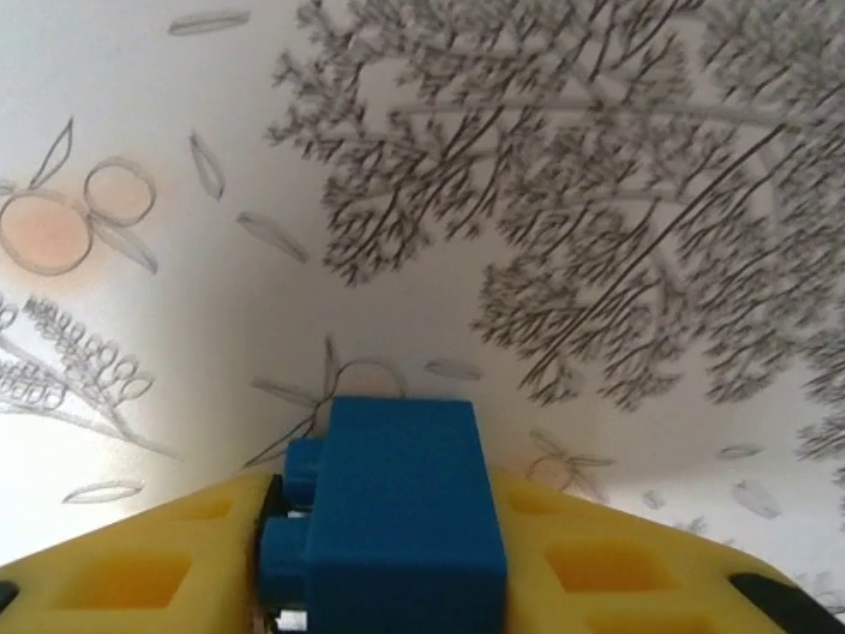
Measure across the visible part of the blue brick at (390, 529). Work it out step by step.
Real size ~ 2.0 cm
Opposite edges: (307, 529), (499, 529)
Size in the image = 499 - 307 = 192 px
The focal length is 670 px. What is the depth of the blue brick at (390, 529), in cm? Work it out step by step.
Depth = focal length * real size / size in the image = 670 * 2.0 / 192 = 7.0 cm
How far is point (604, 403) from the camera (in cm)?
9.5
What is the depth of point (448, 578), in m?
0.065
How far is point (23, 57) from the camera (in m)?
0.078
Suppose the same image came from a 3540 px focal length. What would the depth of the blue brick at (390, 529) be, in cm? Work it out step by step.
Depth = focal length * real size / size in the image = 3540 * 2.0 / 192 = 36.9 cm
